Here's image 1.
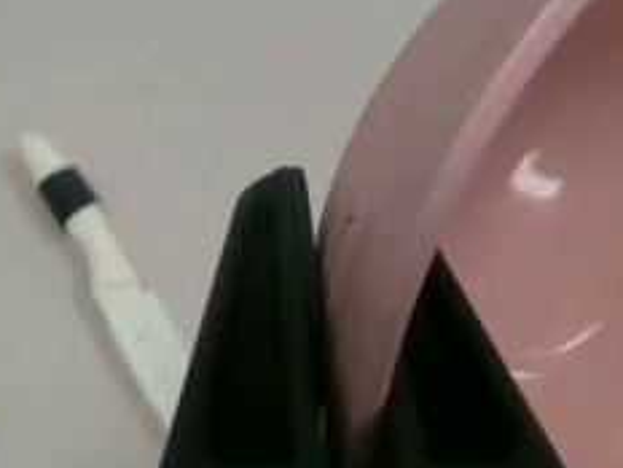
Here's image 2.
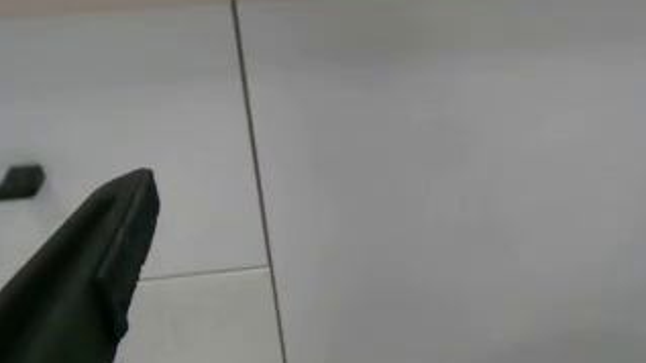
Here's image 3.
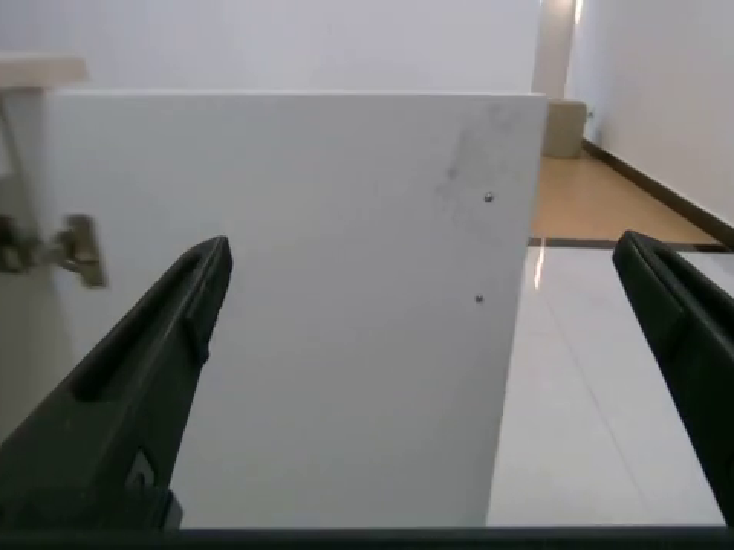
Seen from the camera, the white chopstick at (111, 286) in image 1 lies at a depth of 0.406 m.
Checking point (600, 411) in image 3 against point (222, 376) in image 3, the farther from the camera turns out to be point (600, 411) in image 3.
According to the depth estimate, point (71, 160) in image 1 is 0.458 m from the camera.
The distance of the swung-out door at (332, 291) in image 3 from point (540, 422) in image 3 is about 0.838 m.
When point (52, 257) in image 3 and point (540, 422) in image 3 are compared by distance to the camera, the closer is point (52, 257) in image 3.
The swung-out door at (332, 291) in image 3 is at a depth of 0.447 m.
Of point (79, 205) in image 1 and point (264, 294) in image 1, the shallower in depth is point (264, 294) in image 1.
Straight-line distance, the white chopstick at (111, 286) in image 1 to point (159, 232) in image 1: 0.049 m.
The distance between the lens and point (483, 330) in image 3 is 0.471 m.
